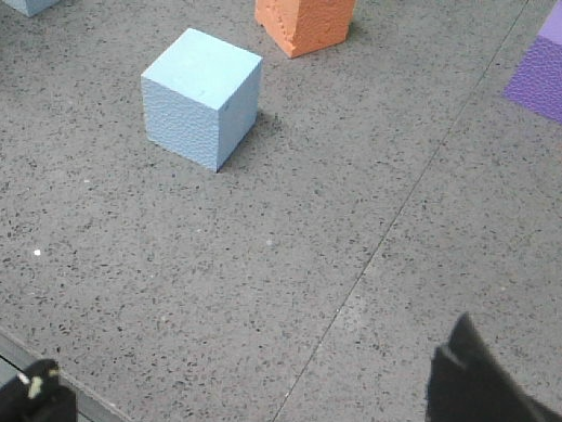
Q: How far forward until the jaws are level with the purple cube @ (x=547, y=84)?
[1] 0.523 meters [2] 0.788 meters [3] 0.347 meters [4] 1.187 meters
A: [3] 0.347 meters
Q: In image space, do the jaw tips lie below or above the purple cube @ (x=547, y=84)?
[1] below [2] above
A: [1] below
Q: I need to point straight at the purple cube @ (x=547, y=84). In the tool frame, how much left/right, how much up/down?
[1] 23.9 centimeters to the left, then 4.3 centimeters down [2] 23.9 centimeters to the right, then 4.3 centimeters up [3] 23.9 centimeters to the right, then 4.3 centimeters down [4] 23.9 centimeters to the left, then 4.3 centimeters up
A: [2] 23.9 centimeters to the right, then 4.3 centimeters up
